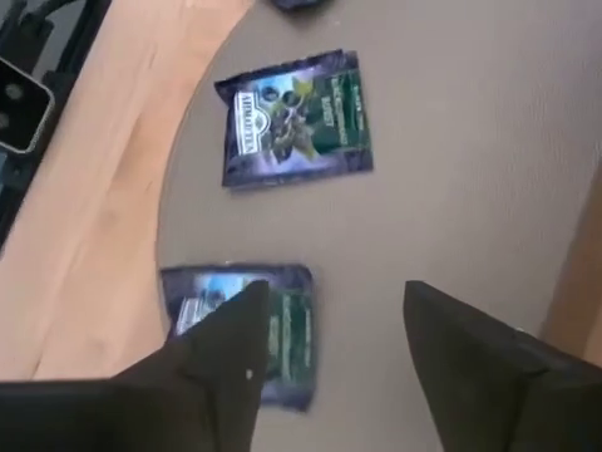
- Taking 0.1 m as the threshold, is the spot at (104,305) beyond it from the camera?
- Yes
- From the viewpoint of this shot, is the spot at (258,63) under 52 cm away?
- Yes
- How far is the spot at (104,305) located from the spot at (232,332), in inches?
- The direct distance between the spot at (104,305) and the spot at (232,332) works out to 6.7 in.
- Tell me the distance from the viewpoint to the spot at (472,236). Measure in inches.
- From the viewpoint of this photo, the spot at (472,236) is 7.1 in away.
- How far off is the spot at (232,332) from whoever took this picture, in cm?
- The camera is separated from the spot at (232,332) by 7.3 cm.
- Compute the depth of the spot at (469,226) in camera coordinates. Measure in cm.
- The distance between the lens and the spot at (469,226) is 18.1 cm.
